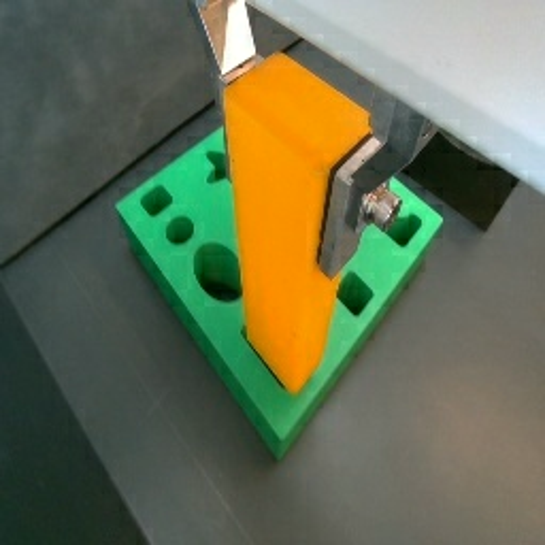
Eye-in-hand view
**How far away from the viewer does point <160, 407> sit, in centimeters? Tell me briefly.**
The range from the camera to point <160, 407> is 28.7 centimeters.

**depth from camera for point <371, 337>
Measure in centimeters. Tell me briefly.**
The distance from the camera to point <371, 337> is 32.0 centimeters.

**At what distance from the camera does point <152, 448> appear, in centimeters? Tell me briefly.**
Measured from the camera, point <152, 448> is 27.2 centimeters away.

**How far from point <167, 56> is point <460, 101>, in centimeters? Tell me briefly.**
The actual distance between point <460, 101> and point <167, 56> is close to 44.1 centimeters.

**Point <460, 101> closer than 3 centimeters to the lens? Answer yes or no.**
No.

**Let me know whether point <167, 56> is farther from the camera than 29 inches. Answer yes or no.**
No.

